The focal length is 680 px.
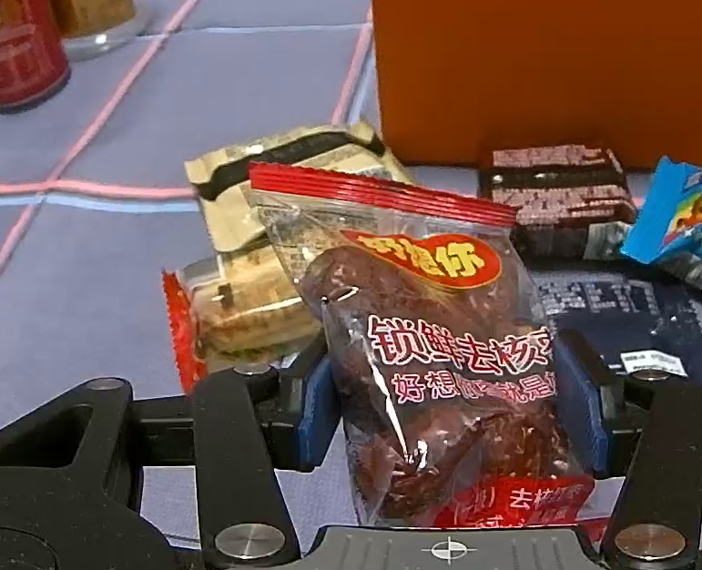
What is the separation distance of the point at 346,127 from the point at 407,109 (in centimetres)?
3.7

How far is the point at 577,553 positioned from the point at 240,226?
0.770 feet

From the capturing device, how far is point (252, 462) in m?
0.084

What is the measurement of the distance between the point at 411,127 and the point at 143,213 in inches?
5.36

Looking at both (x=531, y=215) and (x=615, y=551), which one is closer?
(x=615, y=551)

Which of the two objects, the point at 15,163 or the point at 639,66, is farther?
the point at 15,163

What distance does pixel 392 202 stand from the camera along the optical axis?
16.8 centimetres

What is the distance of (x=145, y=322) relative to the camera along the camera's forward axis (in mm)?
274

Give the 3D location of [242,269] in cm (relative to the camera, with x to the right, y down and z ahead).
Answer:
(-4.2, -0.5, 26.0)

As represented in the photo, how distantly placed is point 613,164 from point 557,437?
0.178m

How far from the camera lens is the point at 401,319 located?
13.5cm

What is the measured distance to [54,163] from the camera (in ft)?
1.172

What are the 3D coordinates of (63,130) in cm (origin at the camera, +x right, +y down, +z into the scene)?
(-17.8, -8.7, 38.0)

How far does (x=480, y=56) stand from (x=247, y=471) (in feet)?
0.767

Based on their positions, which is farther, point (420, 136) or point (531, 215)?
point (420, 136)

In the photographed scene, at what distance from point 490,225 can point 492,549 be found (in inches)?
4.47

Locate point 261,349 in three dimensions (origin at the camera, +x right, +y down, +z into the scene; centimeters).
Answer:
(-3.4, 2.5, 25.6)

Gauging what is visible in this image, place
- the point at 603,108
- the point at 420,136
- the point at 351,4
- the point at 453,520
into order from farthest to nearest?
the point at 351,4 > the point at 420,136 > the point at 603,108 > the point at 453,520

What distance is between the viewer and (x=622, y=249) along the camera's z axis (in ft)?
0.795

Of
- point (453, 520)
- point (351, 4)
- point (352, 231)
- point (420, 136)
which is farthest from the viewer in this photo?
point (351, 4)

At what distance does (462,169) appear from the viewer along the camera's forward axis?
0.317m

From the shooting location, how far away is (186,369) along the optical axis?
249 mm

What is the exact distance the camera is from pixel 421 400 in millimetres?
123
